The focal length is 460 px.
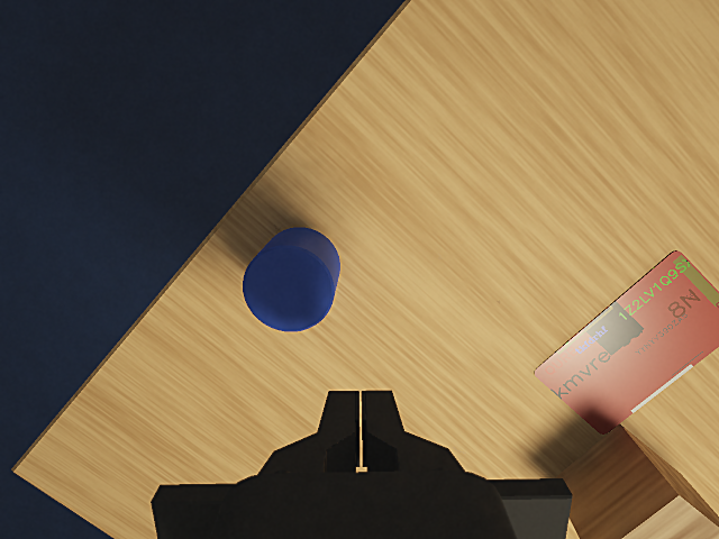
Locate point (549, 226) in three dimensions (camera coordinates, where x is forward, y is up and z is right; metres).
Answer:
(0.204, 0.019, 0.085)

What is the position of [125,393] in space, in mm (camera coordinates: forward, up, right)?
(237, -64, -121)

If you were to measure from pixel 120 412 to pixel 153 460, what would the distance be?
33 mm

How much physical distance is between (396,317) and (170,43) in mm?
1036

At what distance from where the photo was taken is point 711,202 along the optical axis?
0.199m

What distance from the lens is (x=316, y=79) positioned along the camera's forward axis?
1.015 m

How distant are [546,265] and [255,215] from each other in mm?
135

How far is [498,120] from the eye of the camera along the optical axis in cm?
19.1

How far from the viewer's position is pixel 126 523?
0.263 m

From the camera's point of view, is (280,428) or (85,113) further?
(85,113)

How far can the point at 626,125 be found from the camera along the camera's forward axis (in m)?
0.190

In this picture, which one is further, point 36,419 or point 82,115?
point 36,419

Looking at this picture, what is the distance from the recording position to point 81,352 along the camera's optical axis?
1238mm

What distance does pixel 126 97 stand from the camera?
1.039m

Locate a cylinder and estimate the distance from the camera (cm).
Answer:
(292,280), 17.8 cm

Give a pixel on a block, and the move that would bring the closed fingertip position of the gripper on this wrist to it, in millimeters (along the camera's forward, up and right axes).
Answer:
(634, 494), offset (54, -53, 122)

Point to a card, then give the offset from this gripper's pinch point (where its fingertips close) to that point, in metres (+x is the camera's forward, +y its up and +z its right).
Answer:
[636, 345], offset (0.070, 0.011, 0.132)

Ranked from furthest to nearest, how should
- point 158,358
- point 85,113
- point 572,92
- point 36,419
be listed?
point 36,419
point 85,113
point 158,358
point 572,92

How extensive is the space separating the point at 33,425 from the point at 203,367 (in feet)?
4.723

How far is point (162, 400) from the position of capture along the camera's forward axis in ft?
0.778
